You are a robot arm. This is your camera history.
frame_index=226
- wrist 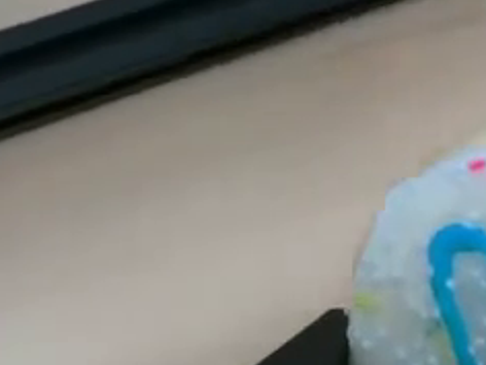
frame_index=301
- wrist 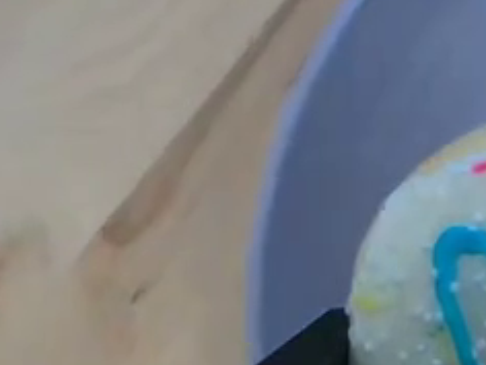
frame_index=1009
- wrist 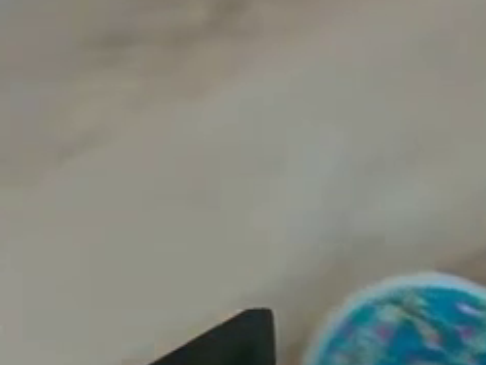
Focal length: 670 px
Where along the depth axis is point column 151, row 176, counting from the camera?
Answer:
about 149 millimeters
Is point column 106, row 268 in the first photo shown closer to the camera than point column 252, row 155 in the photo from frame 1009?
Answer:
no
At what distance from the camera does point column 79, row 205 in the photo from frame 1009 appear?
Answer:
about 150 millimeters
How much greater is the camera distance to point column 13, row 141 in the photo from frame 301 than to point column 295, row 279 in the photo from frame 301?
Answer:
about 49 millimeters
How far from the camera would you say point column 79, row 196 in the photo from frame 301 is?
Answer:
about 166 millimeters
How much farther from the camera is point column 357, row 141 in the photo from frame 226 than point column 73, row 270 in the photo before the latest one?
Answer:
26 millimeters
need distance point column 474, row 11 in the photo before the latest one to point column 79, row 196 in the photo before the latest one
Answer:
about 99 millimeters
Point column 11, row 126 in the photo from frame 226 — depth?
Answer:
about 203 millimeters
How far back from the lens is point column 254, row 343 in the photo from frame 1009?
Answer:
about 95 millimeters
